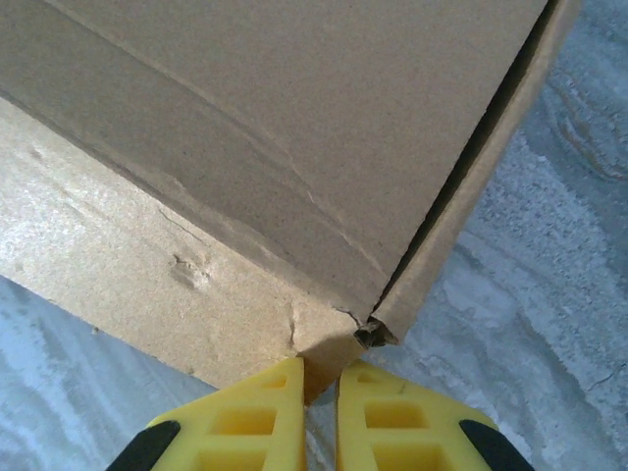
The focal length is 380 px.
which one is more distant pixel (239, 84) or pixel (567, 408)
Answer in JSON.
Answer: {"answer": "pixel (567, 408)"}
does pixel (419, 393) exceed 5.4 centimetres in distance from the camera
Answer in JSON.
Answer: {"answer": true}
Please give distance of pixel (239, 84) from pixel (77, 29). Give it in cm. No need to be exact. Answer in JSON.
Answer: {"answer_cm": 4}
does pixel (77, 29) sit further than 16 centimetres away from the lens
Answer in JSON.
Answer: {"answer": false}
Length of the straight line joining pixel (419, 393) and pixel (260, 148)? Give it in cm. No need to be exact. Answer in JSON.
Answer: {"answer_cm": 6}
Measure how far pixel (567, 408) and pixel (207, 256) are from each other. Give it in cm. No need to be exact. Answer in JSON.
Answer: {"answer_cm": 11}
